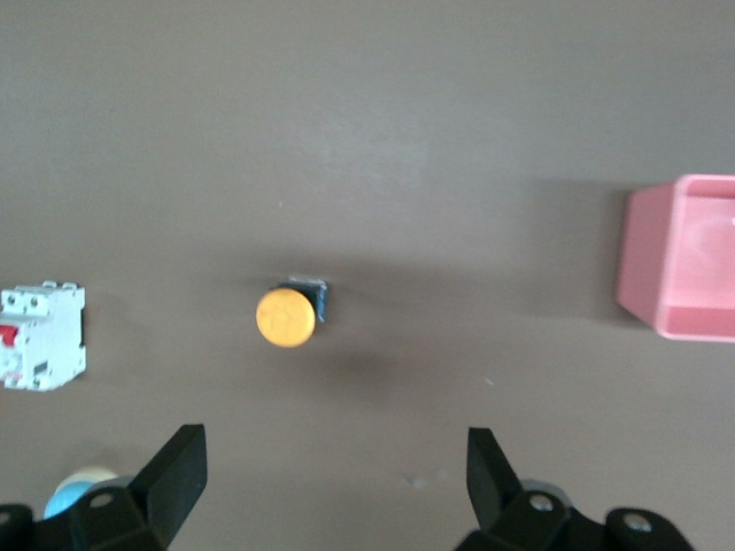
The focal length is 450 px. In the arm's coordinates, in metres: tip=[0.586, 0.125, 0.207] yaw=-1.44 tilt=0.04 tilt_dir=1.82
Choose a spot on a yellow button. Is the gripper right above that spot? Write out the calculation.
Yellow button: at (287, 318)
Spot straight below the gripper: (363, 318)
Gap right in the image ≈ -0.047 m
Gap up in the image ≈ 0.016 m
Image right, in the arm's axes = (cos(yaw), sin(yaw)) = (cos(-1.44), sin(-1.44)) = (0.130, -0.991)
Image up, in the arm's axes = (-sin(yaw), cos(yaw)) = (0.991, 0.130)
Move = gap right × image right + gap up × image up = -0.047 × (0.130, -0.991) + 0.016 × (0.991, 0.130) = (0.010, 0.049) m
Goal = tip + move = (0.586, 0.125) + (0.010, 0.049) = (0.596, 0.174) m
Distance to move = √(0.010² + 0.049²) = 0.050 m
Lined up (within 0.02 m)? 0.050 ≥ 0.02, so no
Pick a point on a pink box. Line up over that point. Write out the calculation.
Pink box: at (651, 286)
Spot straight below the gripper: (363, 318)
Gap right in the image ≈ 0.206 m
Gap up in the image ≈ 0.033 m
Image right, in the arm's axes = (cos(yaw), sin(yaw)) = (cos(-1.44), sin(-1.44)) = (0.130, -0.991)
Image up, in the arm's axes = (-sin(yaw), cos(yaw)) = (0.991, 0.130)
Move = gap right × image right + gap up × image up = 0.206 × (0.130, -0.991) + 0.033 × (0.991, 0.130) = (0.059, -0.200) m
Goal = tip + move = (0.586, 0.125) + (0.059, -0.200) = (0.645, -0.075) m
Distance to move = √(0.059² + (-0.200)²) = 0.209 m
Already lined up (within 0.02 m)? 0.209 ≥ 0.02, so no
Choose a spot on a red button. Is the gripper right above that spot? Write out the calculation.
Red button: at (8, 332)
Spot straight below the gripper: (363, 318)
Gap right in the image ≈ -0.251 m
Gap up in the image ≈ 0.005 m, ignoring height (the point only appears below the landing spot because of the viewpoint)
Image right, in the arm's axes = (cos(yaw), sin(yaw)) = (cos(-1.44), sin(-1.44)) = (0.130, -0.991)
Image up, in the arm's axes = (-sin(yaw), cos(yaw)) = (0.991, 0.130)
Move = gap right × image right + gap up × image up = -0.251 × (0.130, -0.991) + 0.005 × (0.991, 0.130) = (-0.028, 0.249) m
Goal = tip + move = (0.586, 0.125) + (-0.028, 0.249) = (0.558, 0.374) m
Distance to move = √((-0.028)² + 0.249²) = 0.251 m
Lined up (within 0.02 m)? 0.251 ≥ 0.02, so no
